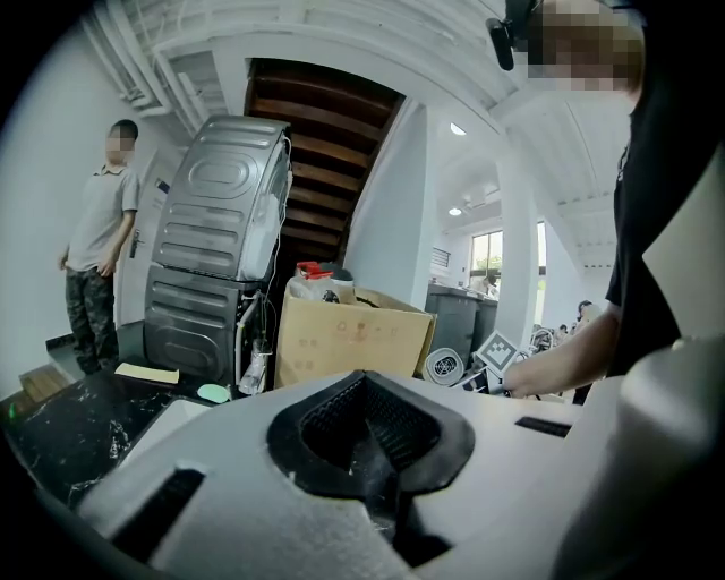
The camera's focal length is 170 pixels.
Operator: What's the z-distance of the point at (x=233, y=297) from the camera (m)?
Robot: ~0.62 meters
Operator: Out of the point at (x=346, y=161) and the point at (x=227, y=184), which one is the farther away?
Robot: The point at (x=346, y=161)
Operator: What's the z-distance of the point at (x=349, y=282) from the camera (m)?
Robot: ~1.50 meters
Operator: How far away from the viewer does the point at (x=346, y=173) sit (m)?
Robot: ~1.59 meters
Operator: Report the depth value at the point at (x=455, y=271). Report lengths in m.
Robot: ~4.13 meters
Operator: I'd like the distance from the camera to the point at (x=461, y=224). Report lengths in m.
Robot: ~3.87 meters
